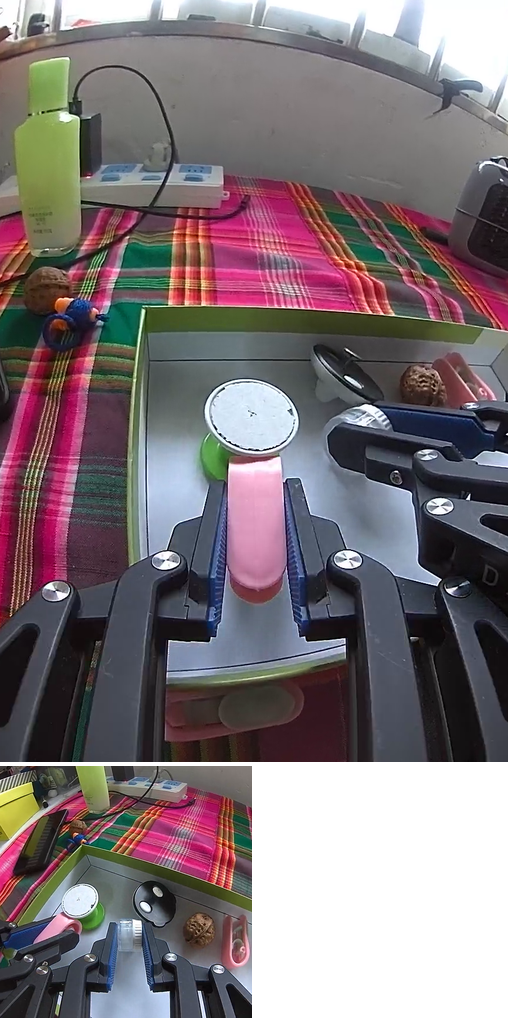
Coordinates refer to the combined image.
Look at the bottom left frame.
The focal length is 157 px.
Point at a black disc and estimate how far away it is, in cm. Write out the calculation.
Position in the image: (153, 904)
Edges: (137, 887), (171, 920)
Size in pixels = sqrt((171 - 137)^2 + (920 - 887)^2) = 47 px
True size ≈ 4.1 cm
Depth = focal length * true size / size in pixels = 157 * 4.1 / 47 = 13.7 cm
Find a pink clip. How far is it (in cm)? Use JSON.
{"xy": [235, 941], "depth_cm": 10.4}
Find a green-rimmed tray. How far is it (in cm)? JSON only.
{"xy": [170, 870], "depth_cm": 13.2}
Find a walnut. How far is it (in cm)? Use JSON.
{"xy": [199, 930], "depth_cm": 10.9}
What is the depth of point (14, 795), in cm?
26.5
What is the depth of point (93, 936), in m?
0.141
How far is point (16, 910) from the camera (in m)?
0.173
